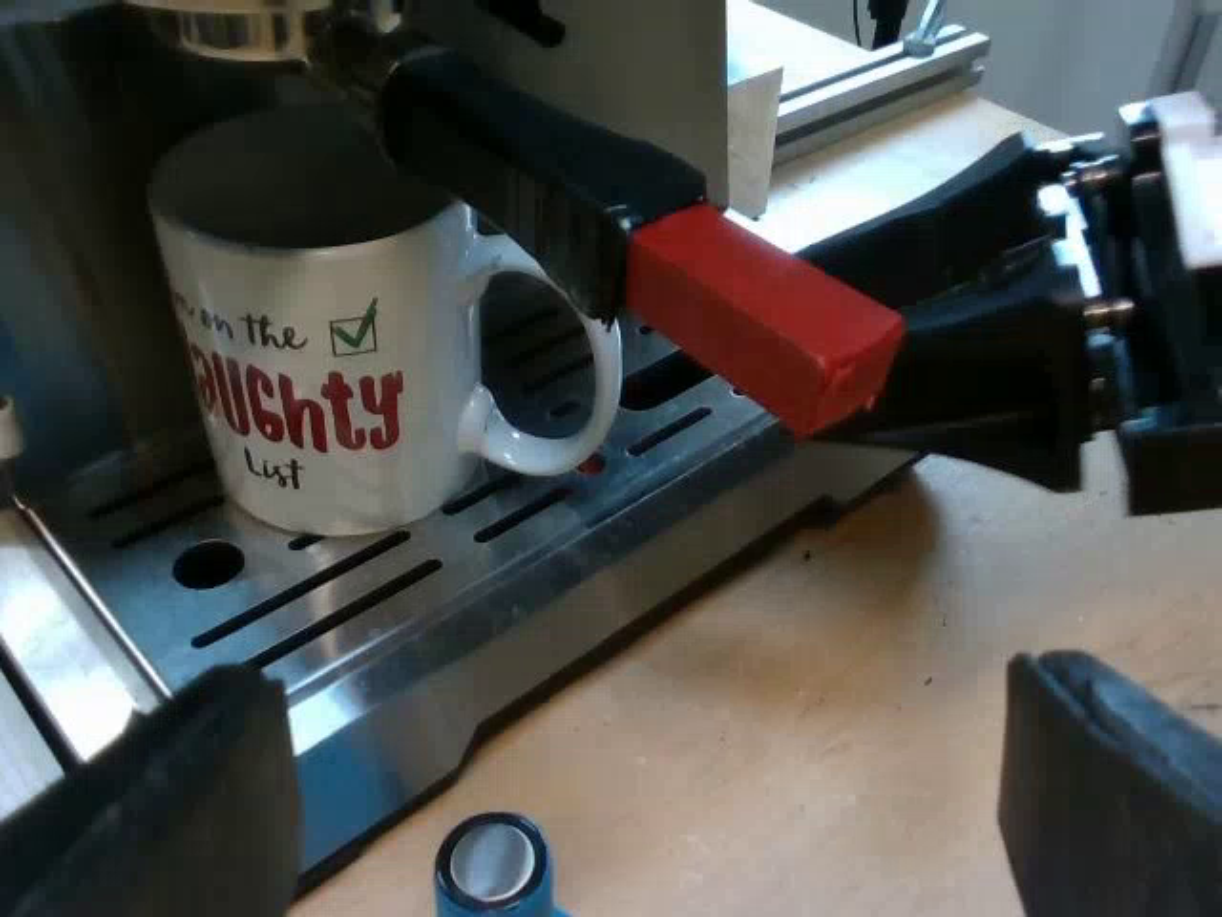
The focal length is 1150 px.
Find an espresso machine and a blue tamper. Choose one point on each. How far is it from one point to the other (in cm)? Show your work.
Espresso machine: at (611, 58), depth ≈ 41.3 cm
Blue tamper: at (493, 870), depth ≈ 24.5 cm
Gap in the image plane ≈ 23.4 cm
Depth gap = 41.3 - 24.5 = 16.8 cm
Straight-line distance = sqrt(gap in the image plane^2 + depth gap^2) = sqrt(23.4^2 + 16.8^2) = 28.8 cm
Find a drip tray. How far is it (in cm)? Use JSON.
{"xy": [571, 574], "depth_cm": 33.6}
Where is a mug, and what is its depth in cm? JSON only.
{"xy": [317, 362], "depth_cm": 29.4}
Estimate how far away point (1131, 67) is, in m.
1.329
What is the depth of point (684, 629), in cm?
38.9
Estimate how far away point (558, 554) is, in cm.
33.7
